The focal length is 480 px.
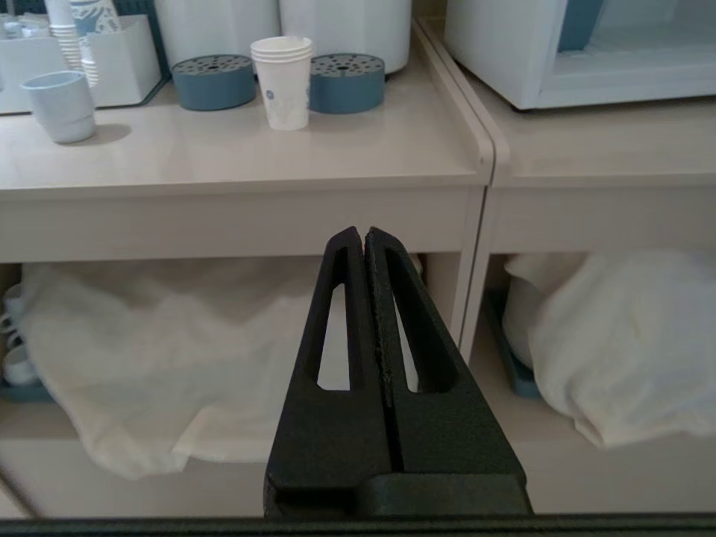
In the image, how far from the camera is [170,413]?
837mm

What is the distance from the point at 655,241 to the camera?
1.867ft

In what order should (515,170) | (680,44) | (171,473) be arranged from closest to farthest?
(515,170), (680,44), (171,473)

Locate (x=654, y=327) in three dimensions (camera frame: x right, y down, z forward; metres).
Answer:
(0.458, 0.092, 0.781)

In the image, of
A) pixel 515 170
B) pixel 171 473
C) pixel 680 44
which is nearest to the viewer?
pixel 515 170

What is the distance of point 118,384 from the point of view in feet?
2.689

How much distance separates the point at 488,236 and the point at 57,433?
31.63 inches

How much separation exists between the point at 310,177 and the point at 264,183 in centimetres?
5.0

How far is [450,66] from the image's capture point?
0.735 metres

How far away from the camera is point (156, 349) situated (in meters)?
0.800

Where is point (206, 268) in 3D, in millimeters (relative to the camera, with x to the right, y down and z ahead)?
(-268, -1, 837)

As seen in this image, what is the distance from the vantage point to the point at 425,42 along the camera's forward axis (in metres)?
0.840

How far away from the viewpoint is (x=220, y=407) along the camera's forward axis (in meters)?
0.827

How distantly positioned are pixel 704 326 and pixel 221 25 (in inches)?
34.29

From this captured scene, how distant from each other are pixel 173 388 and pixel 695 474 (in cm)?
93.2

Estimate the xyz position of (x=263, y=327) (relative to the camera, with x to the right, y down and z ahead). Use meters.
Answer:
(-0.154, 0.094, 0.779)

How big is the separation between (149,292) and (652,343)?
0.824m

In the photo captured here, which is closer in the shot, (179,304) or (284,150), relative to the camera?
(284,150)

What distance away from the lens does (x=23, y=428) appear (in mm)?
829

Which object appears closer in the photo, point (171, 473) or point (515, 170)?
point (515, 170)

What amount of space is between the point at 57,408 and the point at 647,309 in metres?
1.020

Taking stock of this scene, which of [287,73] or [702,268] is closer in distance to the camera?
[287,73]

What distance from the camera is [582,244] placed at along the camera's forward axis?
572 mm
